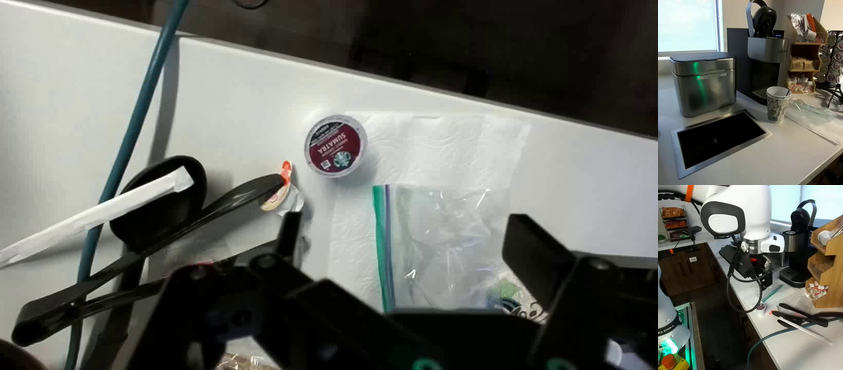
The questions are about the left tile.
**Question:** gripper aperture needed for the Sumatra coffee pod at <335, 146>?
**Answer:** about 4.7 centimetres

